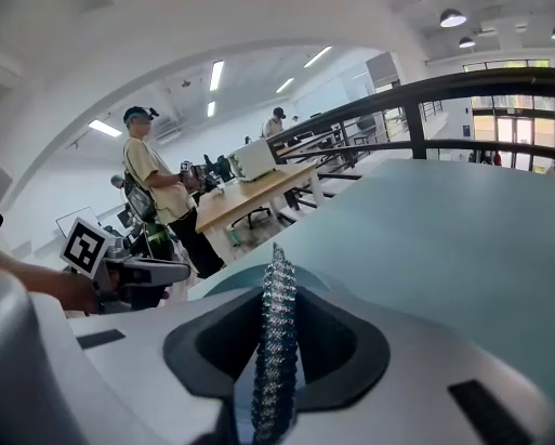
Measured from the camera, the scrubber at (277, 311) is 3.7 inches away.
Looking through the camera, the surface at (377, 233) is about 11.5 inches away.
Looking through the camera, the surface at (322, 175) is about 47.3 inches away.
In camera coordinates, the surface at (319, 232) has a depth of 14.7 inches.
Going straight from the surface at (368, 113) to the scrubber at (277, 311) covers 33.5 inches.
